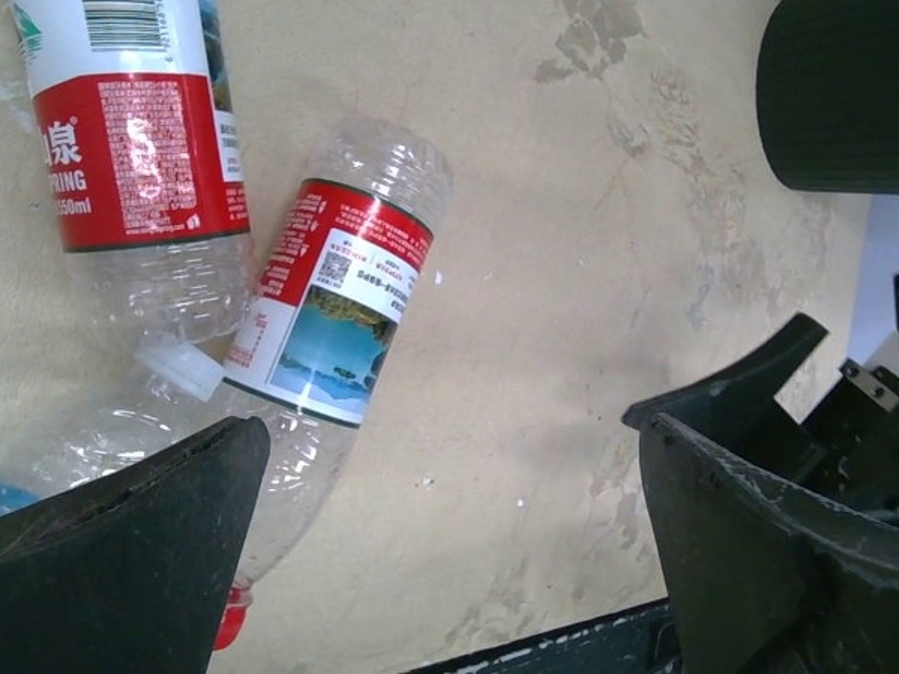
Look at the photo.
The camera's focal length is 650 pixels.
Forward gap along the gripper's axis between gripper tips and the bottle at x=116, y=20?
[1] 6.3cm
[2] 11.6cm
2
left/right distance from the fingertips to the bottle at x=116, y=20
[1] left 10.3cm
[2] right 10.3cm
1
